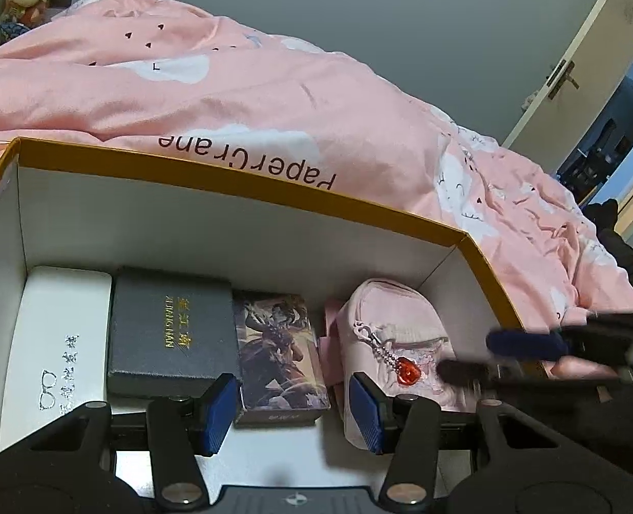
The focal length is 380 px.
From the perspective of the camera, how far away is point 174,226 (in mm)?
201

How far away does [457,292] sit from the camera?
10.76 inches

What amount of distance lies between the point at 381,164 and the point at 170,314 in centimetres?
27.1

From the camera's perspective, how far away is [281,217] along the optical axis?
8.59 inches

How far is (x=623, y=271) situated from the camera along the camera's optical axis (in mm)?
562

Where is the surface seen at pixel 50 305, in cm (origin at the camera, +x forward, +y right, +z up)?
(17.4, -14.7, -2.4)

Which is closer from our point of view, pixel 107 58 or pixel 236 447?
pixel 236 447

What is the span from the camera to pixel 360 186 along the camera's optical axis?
0.388 meters

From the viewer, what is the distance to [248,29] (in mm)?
732

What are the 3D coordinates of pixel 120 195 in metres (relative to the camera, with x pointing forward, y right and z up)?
(0.175, -0.099, 0.033)

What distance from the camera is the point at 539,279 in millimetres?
473

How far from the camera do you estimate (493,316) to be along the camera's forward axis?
24.2 cm

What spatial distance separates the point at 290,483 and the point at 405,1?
195.6 cm

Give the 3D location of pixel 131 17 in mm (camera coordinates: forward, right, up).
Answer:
(460, -279, 383)

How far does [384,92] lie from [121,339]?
1.439 feet

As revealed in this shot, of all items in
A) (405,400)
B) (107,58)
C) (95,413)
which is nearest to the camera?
(95,413)

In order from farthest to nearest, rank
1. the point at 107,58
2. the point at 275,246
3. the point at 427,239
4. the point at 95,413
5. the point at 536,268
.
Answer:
the point at 536,268
the point at 107,58
the point at 427,239
the point at 275,246
the point at 95,413

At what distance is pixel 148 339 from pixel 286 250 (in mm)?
100

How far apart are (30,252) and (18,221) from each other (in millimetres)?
26

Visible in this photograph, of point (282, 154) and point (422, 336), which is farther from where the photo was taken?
point (282, 154)

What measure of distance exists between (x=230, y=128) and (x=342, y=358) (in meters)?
0.241

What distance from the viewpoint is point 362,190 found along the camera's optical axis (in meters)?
0.391

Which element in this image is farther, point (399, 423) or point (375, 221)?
point (375, 221)
